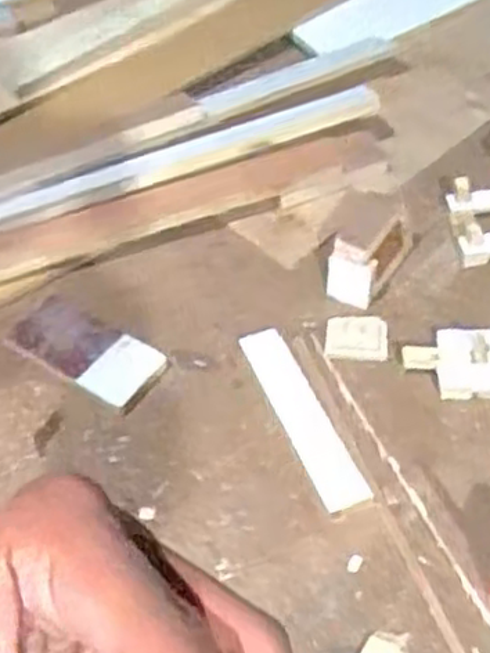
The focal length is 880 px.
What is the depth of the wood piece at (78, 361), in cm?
84.6
